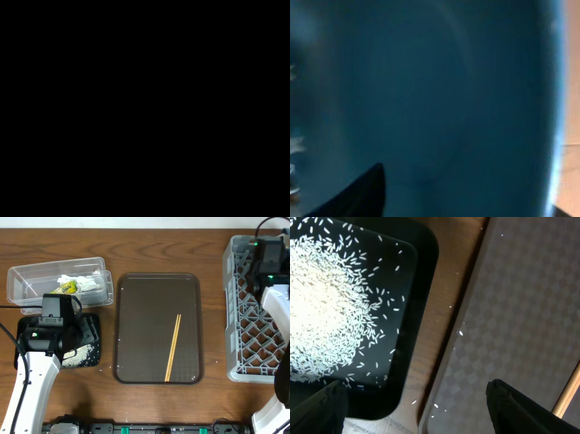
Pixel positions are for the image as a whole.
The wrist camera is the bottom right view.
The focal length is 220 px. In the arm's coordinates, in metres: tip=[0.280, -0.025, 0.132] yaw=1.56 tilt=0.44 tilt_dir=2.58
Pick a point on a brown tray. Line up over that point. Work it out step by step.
Brown tray: at (532, 296)
Spot straight below the gripper: (383, 336)
Gap right in the image ≈ 0.186 m
Gap up in the image ≈ 0.046 m
Image right, in the arm's axes = (cos(yaw), sin(yaw)) = (cos(1.56), sin(1.56)) = (0.011, 1.000)
Image up, in the arm's axes = (-sin(yaw), cos(yaw)) = (-1.000, 0.011)
Move = gap right × image right + gap up × image up = 0.186 × (0.011, 1.000) + 0.046 × (-1.000, 0.011) = (-0.044, 0.187) m
Goal = tip + move = (0.280, -0.025) + (-0.044, 0.187) = (0.236, 0.162) m
Distance to move = √((-0.044)² + 0.187²) = 0.192 m
Lined up before the move (within 0.02 m)? 0.192 ≥ 0.02, so no
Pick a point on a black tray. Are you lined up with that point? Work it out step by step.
Black tray: at (414, 329)
Spot straight below the gripper: (383, 336)
Gap right in the image ≈ 0.029 m
Gap up in the image ≈ 0.010 m
Image right, in the arm's axes = (cos(yaw), sin(yaw)) = (cos(1.56), sin(1.56)) = (0.011, 1.000)
Image up, in the arm's axes = (-sin(yaw), cos(yaw)) = (-1.000, 0.011)
Move = gap right × image right + gap up × image up = 0.029 × (0.011, 1.000) + 0.010 × (-1.000, 0.011) = (-0.010, 0.029) m
Goal = tip + move = (0.280, -0.025) + (-0.010, 0.029) = (0.270, 0.004) m
Distance to move = √((-0.010)² + 0.029²) = 0.031 m
Lined up (within 0.02 m)? 0.031 ≥ 0.02, so no
